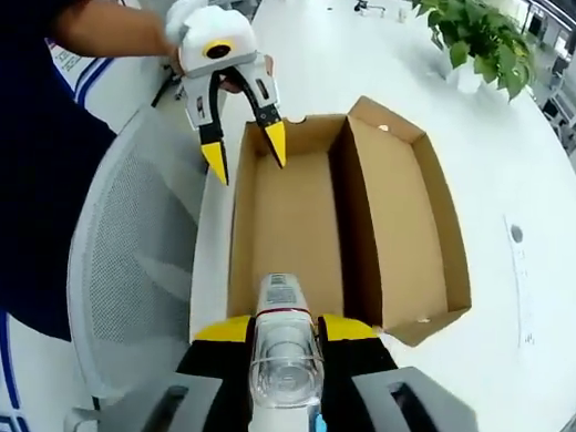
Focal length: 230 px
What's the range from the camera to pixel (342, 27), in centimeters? around 65.7 centimeters
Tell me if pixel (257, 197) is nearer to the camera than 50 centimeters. yes
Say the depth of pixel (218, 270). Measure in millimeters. around 332 millimeters
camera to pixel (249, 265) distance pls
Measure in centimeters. around 30.9 centimeters
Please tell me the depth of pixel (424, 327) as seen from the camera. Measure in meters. around 0.204 meters
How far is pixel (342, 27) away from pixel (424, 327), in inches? around 37.8 inches
